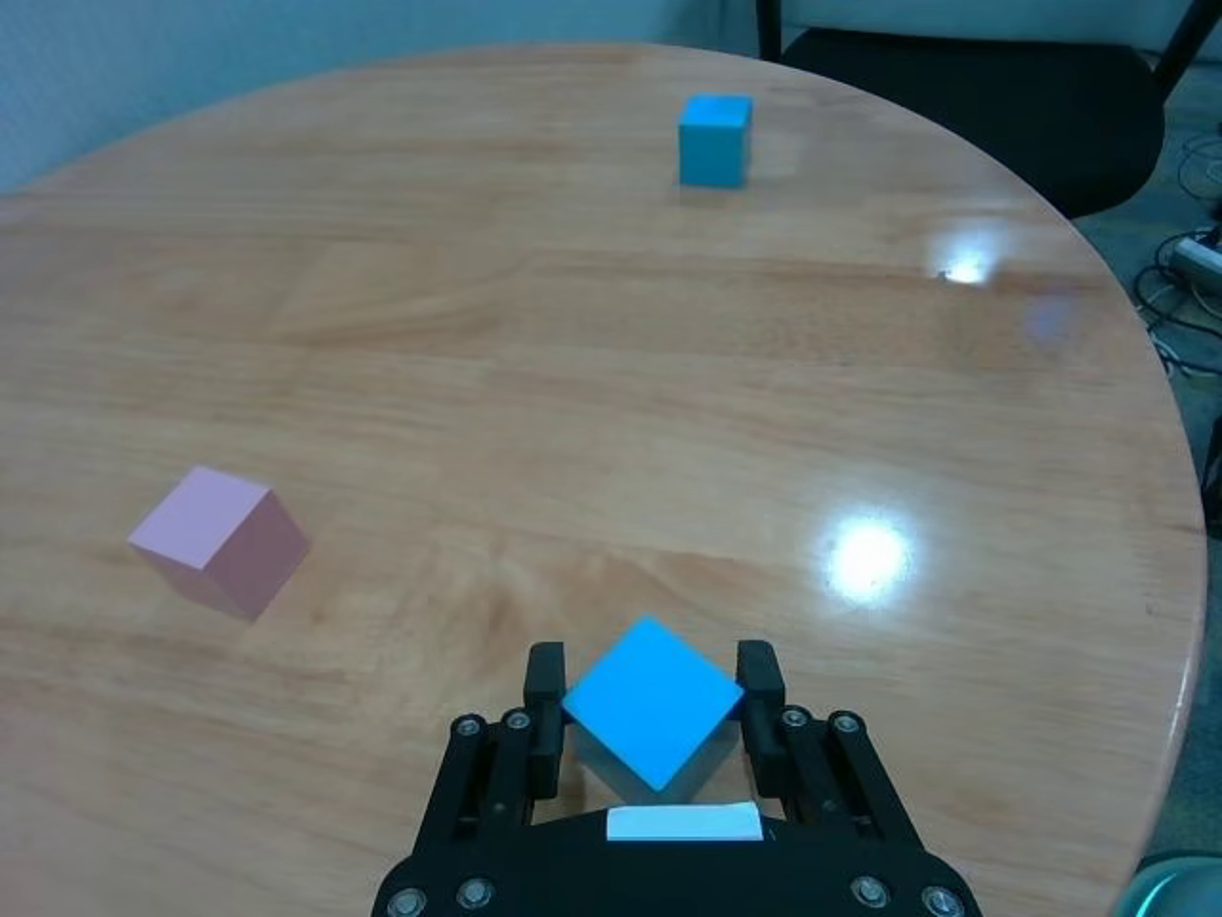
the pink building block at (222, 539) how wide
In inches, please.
~1.7 in
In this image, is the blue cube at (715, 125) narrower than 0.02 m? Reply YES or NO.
NO
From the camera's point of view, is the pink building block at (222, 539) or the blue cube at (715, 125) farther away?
the blue cube
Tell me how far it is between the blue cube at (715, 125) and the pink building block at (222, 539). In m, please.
~0.267 m
